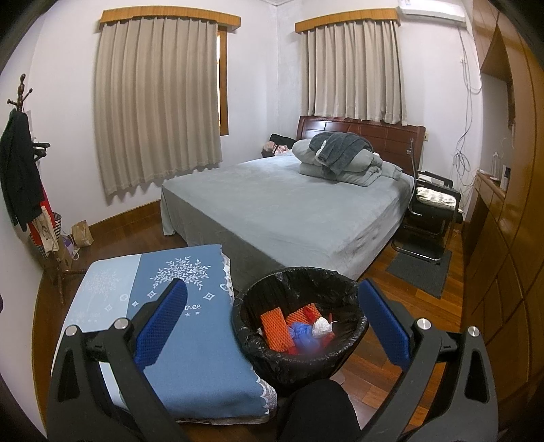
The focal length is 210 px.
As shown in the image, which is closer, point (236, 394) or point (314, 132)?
point (236, 394)

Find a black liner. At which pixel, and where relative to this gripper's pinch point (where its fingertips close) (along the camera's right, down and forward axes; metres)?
(272, 354), offset (-0.004, 0.226, 0.230)

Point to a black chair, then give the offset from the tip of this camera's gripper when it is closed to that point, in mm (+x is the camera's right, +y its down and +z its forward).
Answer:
(432,211), offset (1217, -126, 1132)

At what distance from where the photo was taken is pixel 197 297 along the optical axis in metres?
0.54

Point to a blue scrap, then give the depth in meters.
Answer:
[301,333], 0.504 meters

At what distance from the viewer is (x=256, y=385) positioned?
1.084 feet

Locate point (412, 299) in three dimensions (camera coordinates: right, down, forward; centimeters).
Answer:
(88.8, 49.0, 105.0)

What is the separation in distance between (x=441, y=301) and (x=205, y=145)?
284.5 cm

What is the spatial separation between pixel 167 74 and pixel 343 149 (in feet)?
6.75

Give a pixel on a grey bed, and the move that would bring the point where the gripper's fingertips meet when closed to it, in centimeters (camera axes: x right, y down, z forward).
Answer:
(289,203), offset (9.4, -15.1, 111.4)

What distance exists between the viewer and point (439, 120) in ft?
5.14

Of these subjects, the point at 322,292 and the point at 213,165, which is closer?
the point at 322,292

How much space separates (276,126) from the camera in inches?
125.79

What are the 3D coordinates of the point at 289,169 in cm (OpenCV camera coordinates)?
(16.2, -54.4, 207.5)

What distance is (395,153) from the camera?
2.02 m

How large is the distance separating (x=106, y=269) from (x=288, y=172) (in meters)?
1.74

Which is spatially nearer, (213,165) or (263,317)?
(263,317)

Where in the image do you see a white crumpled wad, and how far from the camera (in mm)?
(322, 325), 483 mm

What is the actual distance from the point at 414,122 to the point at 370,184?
1.20 meters

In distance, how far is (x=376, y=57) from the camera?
1689 millimetres

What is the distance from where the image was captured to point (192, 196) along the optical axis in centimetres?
143.7

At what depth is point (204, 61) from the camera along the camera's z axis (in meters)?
1.90
